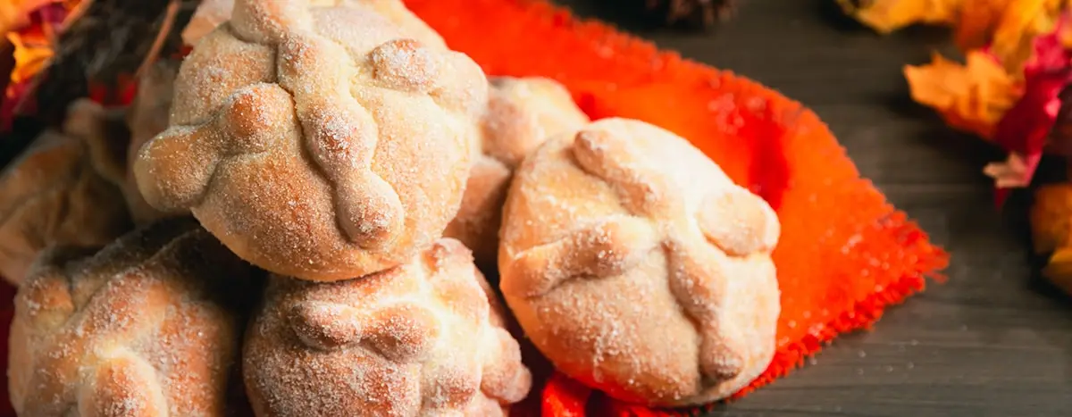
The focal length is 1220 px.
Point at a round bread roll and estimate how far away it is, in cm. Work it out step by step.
Location: (640, 265)
Edge pixels: (531, 155), (751, 379)
Size in the image = √((751 − 531)² + (379 − 155)²) = 314 px
True size ≈ 11.0 cm
Depth = focal length × true size / size in the image = 1220 × 11.0 / 314 = 42.7 cm
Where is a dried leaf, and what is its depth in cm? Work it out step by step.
Location: (965, 91)
Edge pixels: (905, 76), (1014, 103)
Size in the image = √((1014 − 905)² + (103 − 76)²) = 112 px
True size ≈ 5.0 cm
Depth = focal length × true size / size in the image = 1220 × 5.0 / 112 = 54.5 cm
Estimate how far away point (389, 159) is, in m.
0.386
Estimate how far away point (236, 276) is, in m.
0.428
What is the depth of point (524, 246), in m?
0.426
